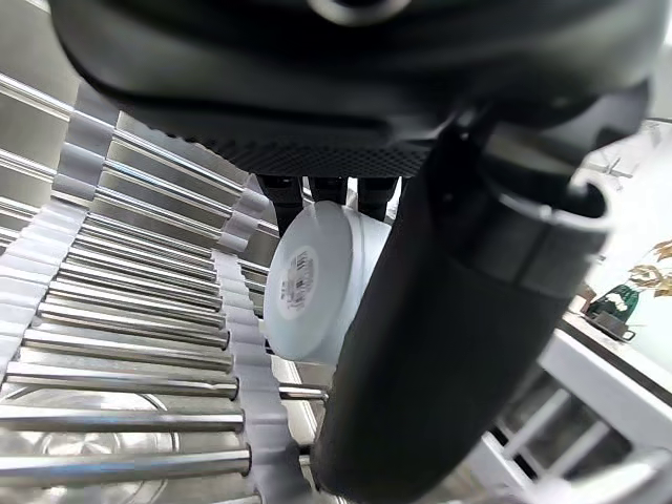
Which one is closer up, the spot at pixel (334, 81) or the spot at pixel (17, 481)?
Going with the spot at pixel (334, 81).
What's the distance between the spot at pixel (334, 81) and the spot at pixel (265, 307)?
approx 10.7 cm
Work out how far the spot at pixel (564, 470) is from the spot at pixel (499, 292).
Best guess: 13.8 cm.
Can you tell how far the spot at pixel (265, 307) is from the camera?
It's roughly 13.4 cm from the lens.
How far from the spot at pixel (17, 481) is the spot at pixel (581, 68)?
About 12.3 cm, straight-line.
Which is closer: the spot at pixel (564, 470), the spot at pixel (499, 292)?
The spot at pixel (499, 292) is the nearer one.
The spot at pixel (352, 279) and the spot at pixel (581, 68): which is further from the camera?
That would be the spot at pixel (352, 279).
